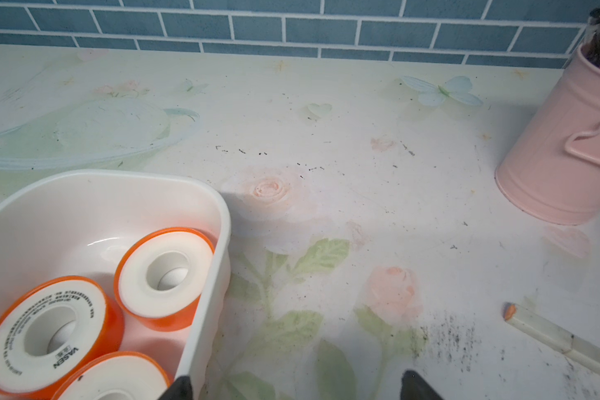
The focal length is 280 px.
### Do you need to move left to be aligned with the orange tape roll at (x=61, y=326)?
yes

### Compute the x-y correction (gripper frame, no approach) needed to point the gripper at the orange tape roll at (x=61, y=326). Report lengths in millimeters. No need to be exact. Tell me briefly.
Go 163 millimeters to the left and 60 millimeters down.

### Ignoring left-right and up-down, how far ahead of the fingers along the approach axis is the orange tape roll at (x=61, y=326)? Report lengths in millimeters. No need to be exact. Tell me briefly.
Something like 83 millimeters.

